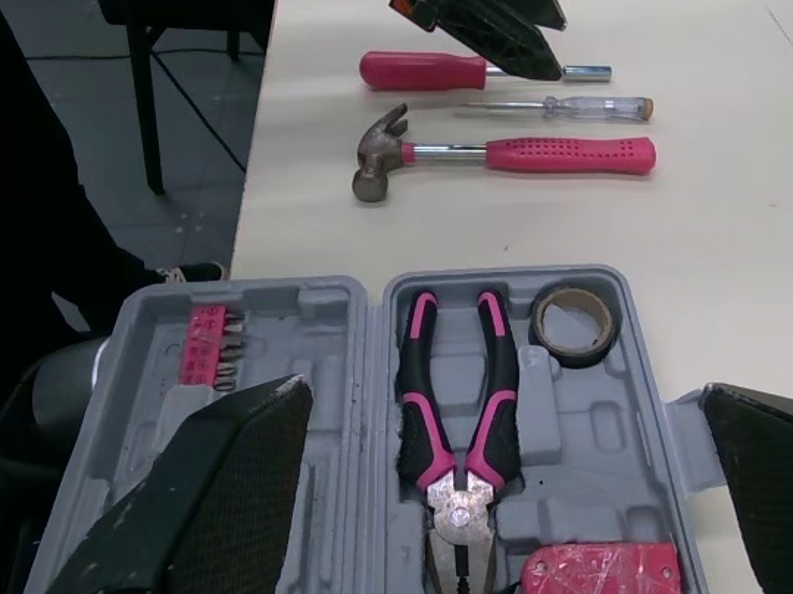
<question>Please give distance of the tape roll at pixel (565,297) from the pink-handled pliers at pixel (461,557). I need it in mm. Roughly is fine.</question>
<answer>133</answer>
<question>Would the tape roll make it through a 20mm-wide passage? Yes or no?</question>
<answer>No</answer>
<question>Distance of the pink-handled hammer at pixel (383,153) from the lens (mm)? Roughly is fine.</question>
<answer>339</answer>
